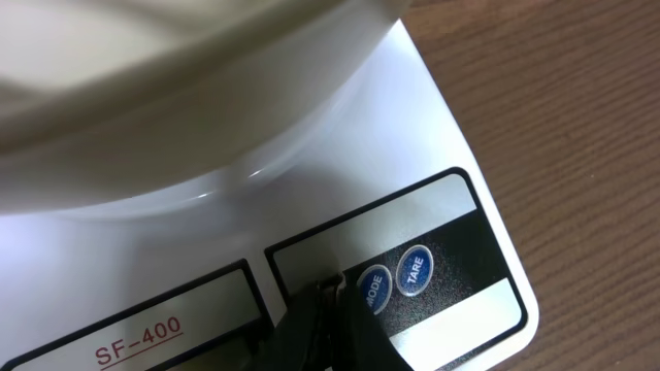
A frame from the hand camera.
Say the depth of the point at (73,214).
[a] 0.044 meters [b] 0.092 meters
b
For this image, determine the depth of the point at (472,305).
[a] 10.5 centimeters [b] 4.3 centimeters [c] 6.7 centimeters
a
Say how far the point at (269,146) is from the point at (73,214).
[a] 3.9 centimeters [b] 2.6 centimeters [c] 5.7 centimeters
c
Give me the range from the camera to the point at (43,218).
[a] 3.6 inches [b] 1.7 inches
a
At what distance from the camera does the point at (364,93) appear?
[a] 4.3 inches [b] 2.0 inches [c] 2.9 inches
a
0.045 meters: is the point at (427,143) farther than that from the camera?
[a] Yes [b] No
a
